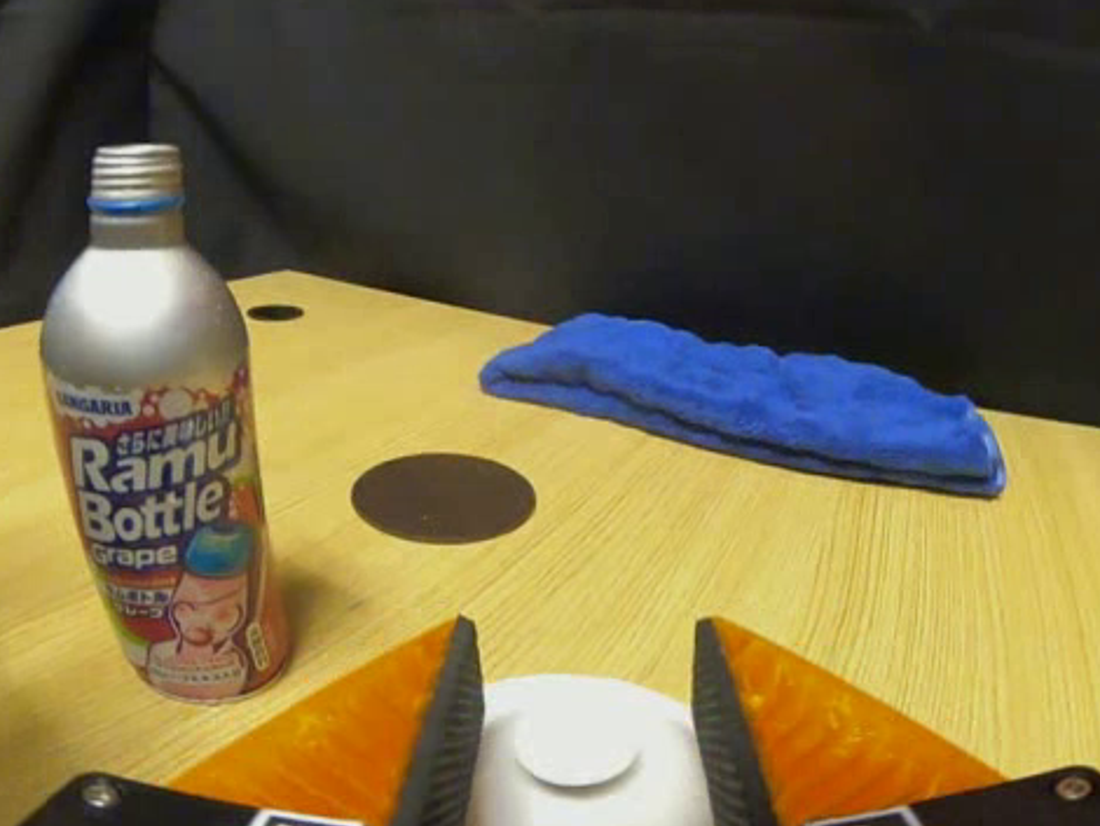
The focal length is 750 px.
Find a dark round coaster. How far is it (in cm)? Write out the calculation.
Location: (441, 497)
Edge pixels: (352, 498), (537, 498)
Size in pixels = 537 − 352 = 185 px
Physical size ≈ 9.7 cm
Depth = focal length × physical size / size in pixels = 750 × 9.7 / 185 = 39.3 cm
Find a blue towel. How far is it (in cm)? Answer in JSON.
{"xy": [745, 405], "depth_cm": 46.4}
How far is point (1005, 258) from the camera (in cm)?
46.0
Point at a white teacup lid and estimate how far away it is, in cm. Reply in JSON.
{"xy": [581, 815], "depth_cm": 10.1}
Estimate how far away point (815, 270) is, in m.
0.542
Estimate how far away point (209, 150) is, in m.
0.883
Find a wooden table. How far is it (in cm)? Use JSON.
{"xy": [1063, 618], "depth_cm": 25.7}
